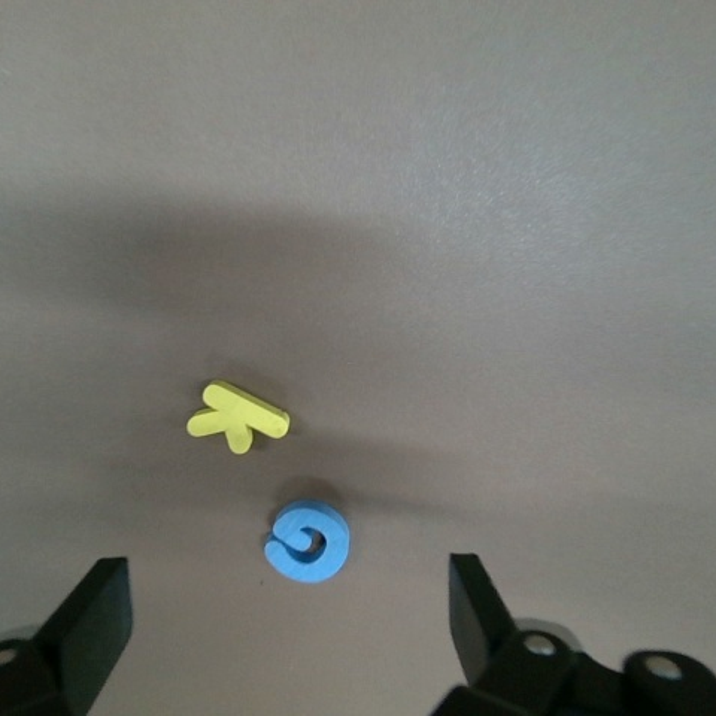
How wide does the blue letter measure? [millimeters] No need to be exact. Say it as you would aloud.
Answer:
Thirty-one millimetres
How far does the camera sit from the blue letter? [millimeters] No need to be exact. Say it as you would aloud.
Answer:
Two hundred twenty-two millimetres
